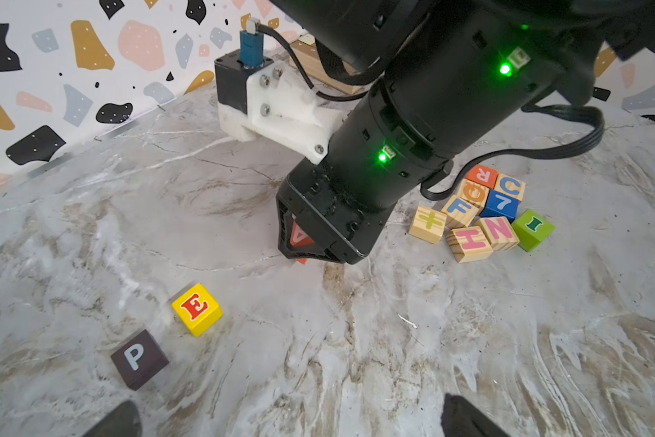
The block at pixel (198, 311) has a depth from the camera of twenty-four centimetres.
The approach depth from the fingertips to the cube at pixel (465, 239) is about twenty centimetres.
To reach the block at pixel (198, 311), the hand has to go left.
